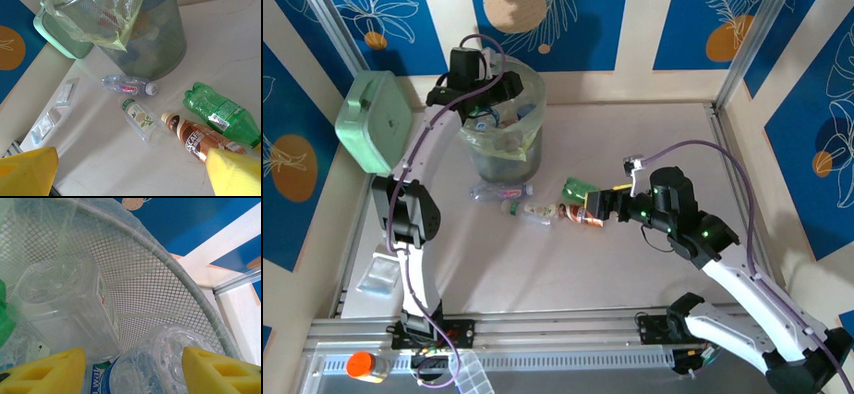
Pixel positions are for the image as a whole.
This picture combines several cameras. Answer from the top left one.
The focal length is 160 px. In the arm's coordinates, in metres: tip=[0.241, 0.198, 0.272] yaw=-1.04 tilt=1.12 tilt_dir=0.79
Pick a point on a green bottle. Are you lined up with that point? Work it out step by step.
Green bottle: at (220, 112)
Where the gripper would land if lowered straight down: (200, 188)
Offset right in the image ≈ 0.065 m
Offset up in the image ≈ 0.109 m
Image right, in the arm's axes = (cos(yaw), sin(yaw)) = (cos(-1.04), sin(-1.04)) = (0.506, -0.862)
Image up, in the arm's axes = (-sin(yaw), cos(yaw)) = (0.862, 0.506)
Move = offset right × image right + offset up × image up = 0.065 × (0.506, -0.862) + 0.109 × (0.862, 0.506) = (0.127, -0.001) m
Goal = tip + move = (0.241, 0.198) + (0.127, -0.001) = (0.368, 0.197) m
Distance to move = √(0.127² + (-0.001)²) = 0.127 m
Lined up (within 0.02 m)? 0.127 ≥ 0.02, so no
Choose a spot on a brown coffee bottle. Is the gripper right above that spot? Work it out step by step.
Brown coffee bottle: at (199, 139)
Where the gripper would land if lowered straight down: (200, 188)
Offset right in the image ≈ 0.023 m
Offset up in the image ≈ 0.070 m
Image right, in the arm's axes = (cos(yaw), sin(yaw)) = (cos(-1.04), sin(-1.04)) = (0.506, -0.862)
Image up, in the arm's axes = (-sin(yaw), cos(yaw)) = (0.862, 0.506)
Move = offset right × image right + offset up × image up = 0.023 × (0.506, -0.862) + 0.070 × (0.862, 0.506) = (0.072, 0.016) m
Goal = tip + move = (0.241, 0.198) + (0.072, 0.016) = (0.313, 0.214) m
Distance to move = √(0.072² + 0.016²) = 0.074 m
Lined up (within 0.02 m)? 0.074 ≥ 0.02, so no
